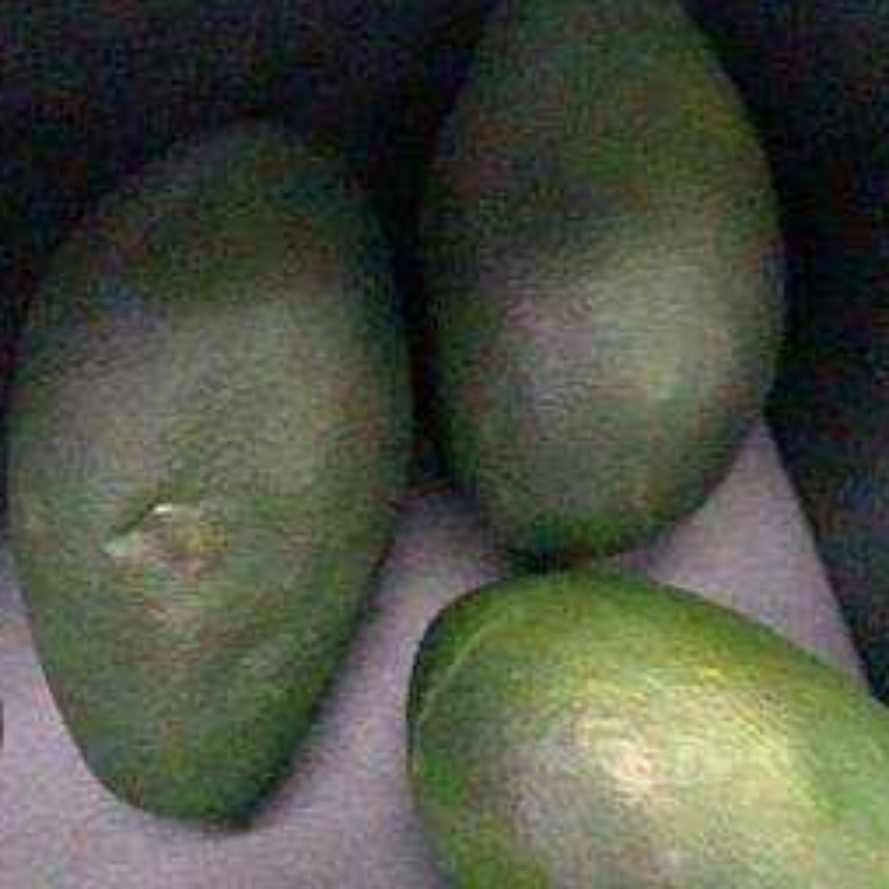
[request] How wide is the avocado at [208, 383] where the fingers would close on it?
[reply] 5.5 centimeters
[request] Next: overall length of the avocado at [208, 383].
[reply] 9.7 centimeters
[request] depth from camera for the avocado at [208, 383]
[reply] 18.2 centimeters
